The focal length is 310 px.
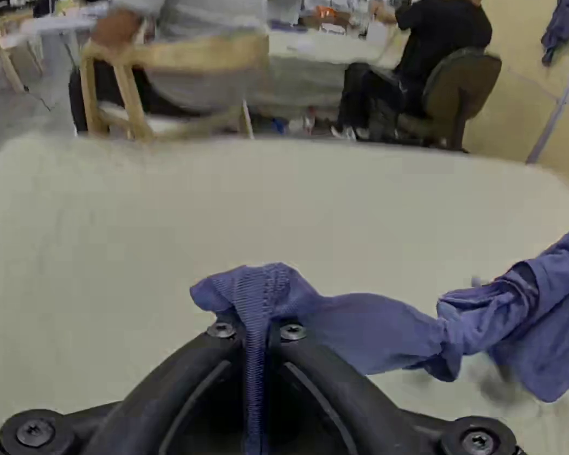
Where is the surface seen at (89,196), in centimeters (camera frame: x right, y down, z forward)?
(-35.3, -4.5, 48.7)

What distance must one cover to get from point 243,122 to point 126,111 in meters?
0.544

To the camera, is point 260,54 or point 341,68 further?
point 341,68

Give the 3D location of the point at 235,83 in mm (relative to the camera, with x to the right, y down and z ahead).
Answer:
(-137, -407, 802)

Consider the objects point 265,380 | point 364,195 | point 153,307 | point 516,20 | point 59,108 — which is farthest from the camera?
point 59,108

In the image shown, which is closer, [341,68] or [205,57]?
[205,57]

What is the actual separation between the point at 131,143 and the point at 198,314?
0.466 meters

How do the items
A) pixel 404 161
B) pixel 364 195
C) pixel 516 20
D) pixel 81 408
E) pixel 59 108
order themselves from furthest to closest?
1. pixel 59 108
2. pixel 516 20
3. pixel 404 161
4. pixel 364 195
5. pixel 81 408

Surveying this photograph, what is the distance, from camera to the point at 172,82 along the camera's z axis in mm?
675

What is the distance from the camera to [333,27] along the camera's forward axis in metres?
3.215

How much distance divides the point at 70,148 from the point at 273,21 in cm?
570.3

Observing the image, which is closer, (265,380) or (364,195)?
(265,380)

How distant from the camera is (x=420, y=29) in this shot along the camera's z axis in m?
1.030

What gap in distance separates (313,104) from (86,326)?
165.1cm

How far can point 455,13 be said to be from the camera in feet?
3.072

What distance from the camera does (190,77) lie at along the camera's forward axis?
67.2 centimetres

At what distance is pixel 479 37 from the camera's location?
95.1 cm

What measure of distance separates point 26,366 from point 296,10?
6248 millimetres

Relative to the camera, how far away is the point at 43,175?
494 mm

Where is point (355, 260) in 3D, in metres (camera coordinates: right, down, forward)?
(0.115, 0.055, 0.494)

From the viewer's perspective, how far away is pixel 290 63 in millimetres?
1476

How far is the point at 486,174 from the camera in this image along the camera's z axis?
2.655 ft

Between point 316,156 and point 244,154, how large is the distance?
0.171m
